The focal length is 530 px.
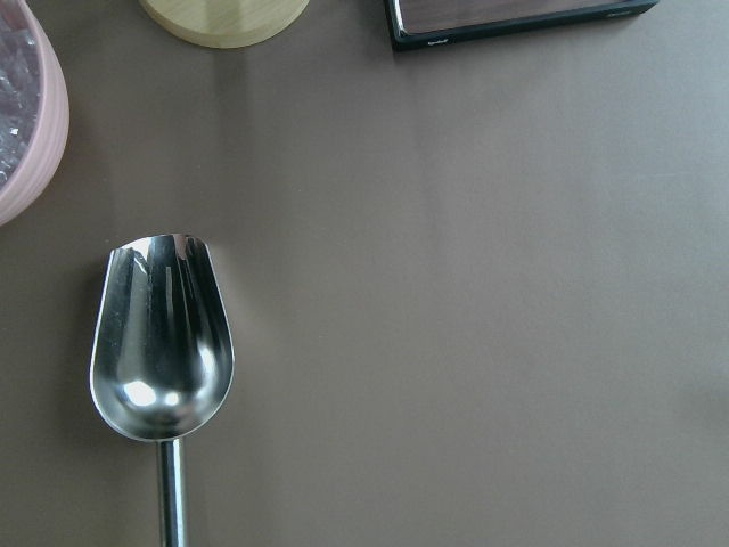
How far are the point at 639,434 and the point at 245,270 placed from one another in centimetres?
33.0

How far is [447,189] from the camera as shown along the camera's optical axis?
408mm

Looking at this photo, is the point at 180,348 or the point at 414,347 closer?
the point at 180,348

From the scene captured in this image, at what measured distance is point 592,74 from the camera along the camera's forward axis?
1.365ft

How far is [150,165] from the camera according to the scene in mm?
398

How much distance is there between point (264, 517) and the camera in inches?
15.52

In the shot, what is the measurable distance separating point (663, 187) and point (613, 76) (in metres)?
0.096

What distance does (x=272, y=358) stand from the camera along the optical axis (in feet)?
1.307

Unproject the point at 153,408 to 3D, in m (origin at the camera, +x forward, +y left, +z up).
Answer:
(0.365, 0.148, -0.095)

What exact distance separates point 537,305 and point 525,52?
0.199m

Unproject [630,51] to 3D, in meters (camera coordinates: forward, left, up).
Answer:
(0.418, -0.210, 0.175)

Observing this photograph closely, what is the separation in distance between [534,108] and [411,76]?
0.100m

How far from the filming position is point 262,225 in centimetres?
40.1

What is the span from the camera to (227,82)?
40.3cm

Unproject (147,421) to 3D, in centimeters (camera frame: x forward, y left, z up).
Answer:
(35.9, 14.9, -10.2)

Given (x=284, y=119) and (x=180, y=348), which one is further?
(x=284, y=119)

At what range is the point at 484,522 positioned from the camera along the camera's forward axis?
0.402 metres

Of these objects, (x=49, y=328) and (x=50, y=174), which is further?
(x=49, y=328)

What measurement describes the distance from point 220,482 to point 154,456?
5.3 cm

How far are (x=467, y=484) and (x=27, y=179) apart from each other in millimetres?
367

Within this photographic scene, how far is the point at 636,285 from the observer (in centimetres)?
41.3
